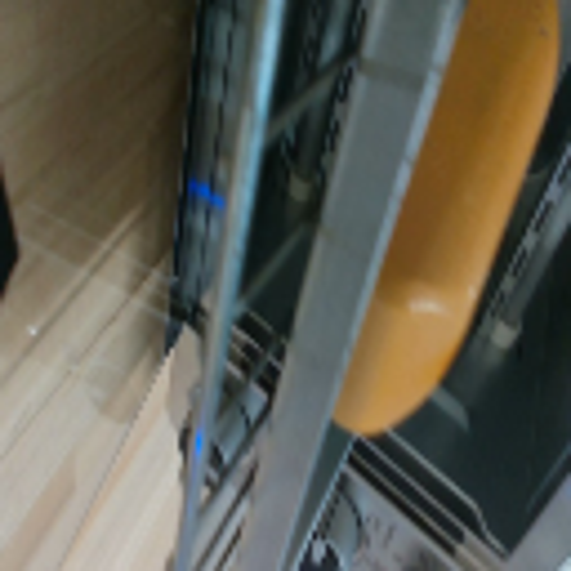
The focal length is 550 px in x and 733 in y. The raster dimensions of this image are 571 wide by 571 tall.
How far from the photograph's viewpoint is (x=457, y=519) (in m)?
0.265

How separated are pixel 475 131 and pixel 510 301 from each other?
0.201 meters

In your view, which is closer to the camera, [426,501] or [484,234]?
[484,234]

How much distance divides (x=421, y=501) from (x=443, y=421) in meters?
0.035

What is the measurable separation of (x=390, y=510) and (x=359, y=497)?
1.6cm

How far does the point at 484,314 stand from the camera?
1.047 feet

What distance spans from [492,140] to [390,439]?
16.9cm

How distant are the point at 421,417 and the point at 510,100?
17.2cm

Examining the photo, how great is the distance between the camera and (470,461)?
278mm

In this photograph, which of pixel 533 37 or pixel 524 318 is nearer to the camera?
pixel 533 37

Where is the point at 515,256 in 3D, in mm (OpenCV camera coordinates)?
(125, -11, 303)

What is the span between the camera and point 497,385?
0.304 metres

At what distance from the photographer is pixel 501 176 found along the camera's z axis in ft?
0.435

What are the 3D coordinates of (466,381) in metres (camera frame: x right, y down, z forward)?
(0.099, 0.040, 0.304)

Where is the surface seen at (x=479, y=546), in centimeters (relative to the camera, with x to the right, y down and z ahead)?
(9.1, 9.3, 26.3)

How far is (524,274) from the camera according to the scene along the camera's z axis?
0.997 ft

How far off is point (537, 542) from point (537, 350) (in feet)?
0.306

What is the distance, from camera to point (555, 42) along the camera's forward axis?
0.153 metres

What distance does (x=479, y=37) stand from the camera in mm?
141

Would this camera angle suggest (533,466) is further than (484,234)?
Yes

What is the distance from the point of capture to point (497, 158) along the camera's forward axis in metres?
0.132
